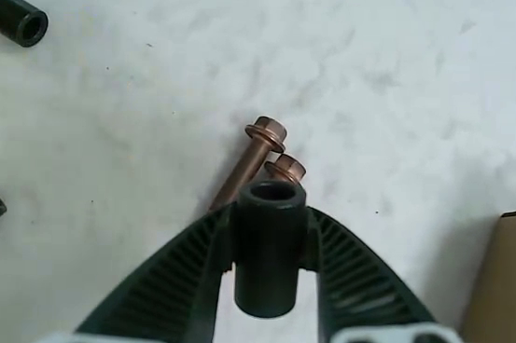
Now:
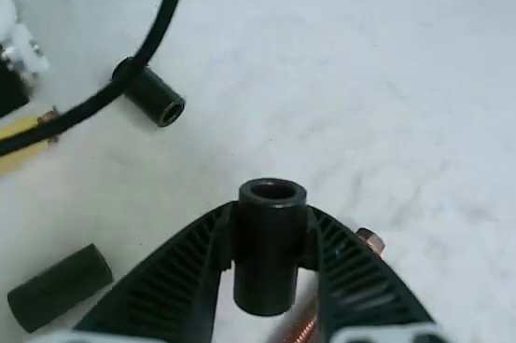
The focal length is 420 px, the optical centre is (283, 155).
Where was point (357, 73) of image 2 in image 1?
out of view
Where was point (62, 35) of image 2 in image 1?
out of view
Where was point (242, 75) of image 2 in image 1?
out of view
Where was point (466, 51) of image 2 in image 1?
out of view
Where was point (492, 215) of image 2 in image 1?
[397, 80]
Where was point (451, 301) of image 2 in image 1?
[360, 170]
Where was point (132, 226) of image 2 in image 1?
[18, 158]
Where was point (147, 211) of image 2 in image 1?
[32, 140]
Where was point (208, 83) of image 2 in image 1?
out of view
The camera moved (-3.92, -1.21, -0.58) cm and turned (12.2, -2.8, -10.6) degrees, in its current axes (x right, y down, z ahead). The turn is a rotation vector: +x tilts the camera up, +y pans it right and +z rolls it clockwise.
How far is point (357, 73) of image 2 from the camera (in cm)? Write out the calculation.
Same point in image 1: out of view, so can't triangulate
Depth ~ 25.2 cm
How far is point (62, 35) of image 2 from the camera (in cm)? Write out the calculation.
Same point in image 1: out of view, so can't triangulate
Depth ~ 22.8 cm
